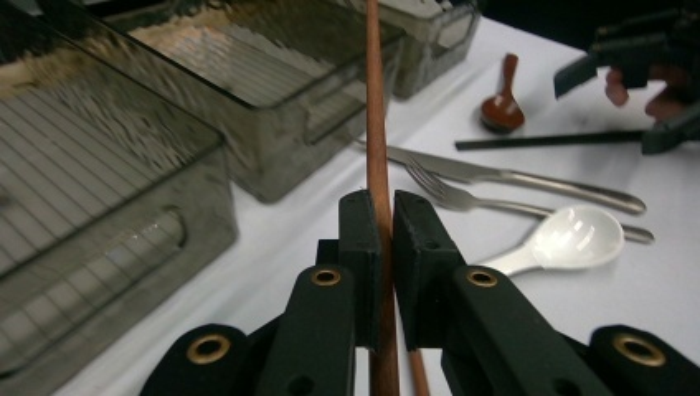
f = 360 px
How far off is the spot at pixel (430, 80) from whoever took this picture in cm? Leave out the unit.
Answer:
35.8
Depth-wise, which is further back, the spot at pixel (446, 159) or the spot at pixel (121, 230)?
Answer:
spot at pixel (446, 159)
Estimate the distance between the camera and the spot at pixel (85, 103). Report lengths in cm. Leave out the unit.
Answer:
25.2
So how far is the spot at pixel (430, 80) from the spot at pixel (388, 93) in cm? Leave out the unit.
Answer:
8.5
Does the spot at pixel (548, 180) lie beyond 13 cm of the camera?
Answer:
Yes
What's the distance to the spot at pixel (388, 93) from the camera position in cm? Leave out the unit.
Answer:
29.6
